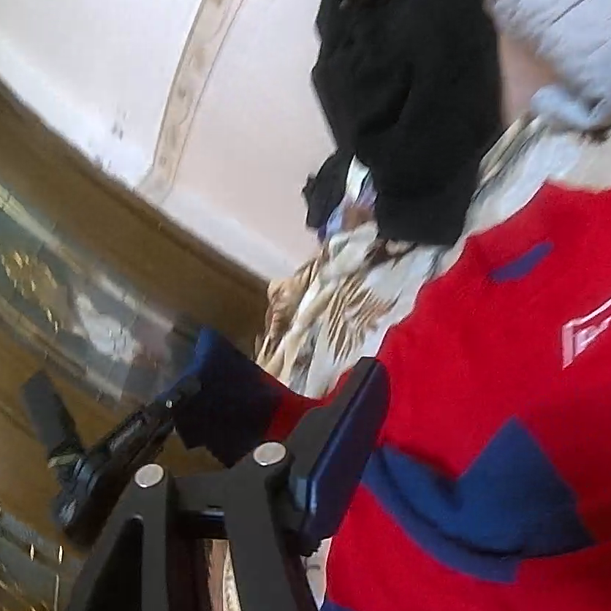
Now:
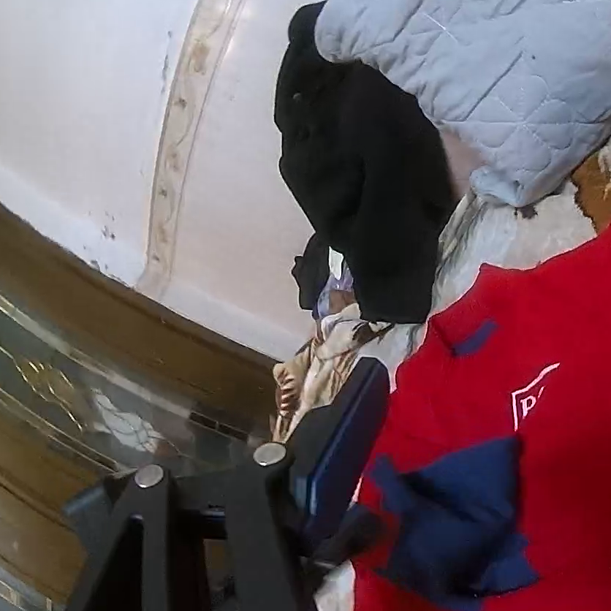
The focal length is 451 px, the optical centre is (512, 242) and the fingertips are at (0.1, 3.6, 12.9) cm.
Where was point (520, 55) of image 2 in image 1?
out of view
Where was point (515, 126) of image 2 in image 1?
[606, 40]
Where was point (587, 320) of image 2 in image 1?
out of view
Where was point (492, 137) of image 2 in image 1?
[580, 46]
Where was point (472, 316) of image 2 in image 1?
[522, 237]
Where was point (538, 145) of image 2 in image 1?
out of view
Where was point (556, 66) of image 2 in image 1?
out of view
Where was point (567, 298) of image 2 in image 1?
out of view
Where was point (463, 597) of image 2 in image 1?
[486, 559]
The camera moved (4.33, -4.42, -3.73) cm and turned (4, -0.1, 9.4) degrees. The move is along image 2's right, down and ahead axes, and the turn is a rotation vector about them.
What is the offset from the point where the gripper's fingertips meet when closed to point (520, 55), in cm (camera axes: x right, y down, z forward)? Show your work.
Match in image 1: out of view, so can't triangulate
Depth by eye ≈ 32.4 cm
Right of the camera ≈ 0.6 cm
Down from the camera ≈ -14.4 cm
From the fingertips = (right, down, depth) − fingertips = (0.6, -14.4, 32.4) − (0.1, 3.6, 12.9) = (0.5, -18.0, 19.5) cm
If I closed now, would that point be between the fingertips? no
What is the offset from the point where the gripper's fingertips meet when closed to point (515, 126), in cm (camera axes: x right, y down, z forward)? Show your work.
Match in image 1: (606, 40)
Lens distortion: too large to triangulate
Depth by eye ≈ 34.2 cm
Right of the camera ≈ 0.3 cm
Down from the camera ≈ -9.0 cm
From the fingertips = (right, down, depth) − fingertips = (0.3, -9.0, 34.2) − (0.1, 3.6, 12.9) = (0.2, -12.6, 21.3) cm
If I closed now, would that point be between the fingertips? no
